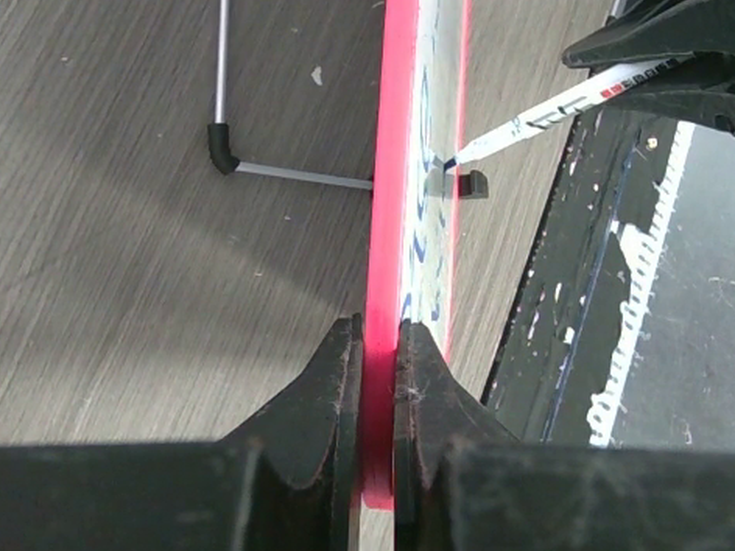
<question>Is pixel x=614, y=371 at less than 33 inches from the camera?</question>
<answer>yes</answer>
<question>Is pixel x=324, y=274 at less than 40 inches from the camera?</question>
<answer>yes</answer>
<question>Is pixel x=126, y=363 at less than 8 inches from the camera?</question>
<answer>no</answer>
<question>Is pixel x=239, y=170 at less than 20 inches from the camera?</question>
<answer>yes</answer>
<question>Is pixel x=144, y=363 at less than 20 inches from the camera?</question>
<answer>yes</answer>
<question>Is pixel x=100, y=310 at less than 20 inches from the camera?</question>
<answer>yes</answer>
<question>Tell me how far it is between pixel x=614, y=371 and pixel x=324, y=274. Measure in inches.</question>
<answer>10</answer>
